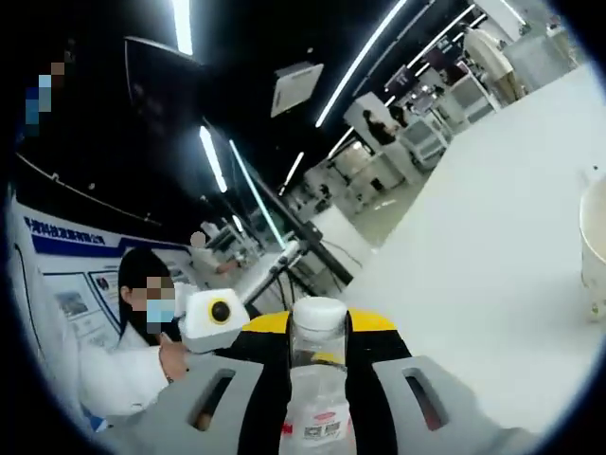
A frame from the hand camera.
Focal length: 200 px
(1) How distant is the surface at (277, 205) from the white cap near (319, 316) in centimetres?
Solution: About 44.8 cm, straight-line.
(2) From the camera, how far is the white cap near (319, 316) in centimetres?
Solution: 10.1 cm or so.
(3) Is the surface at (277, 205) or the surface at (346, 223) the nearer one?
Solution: The surface at (277, 205) is closer to the camera.
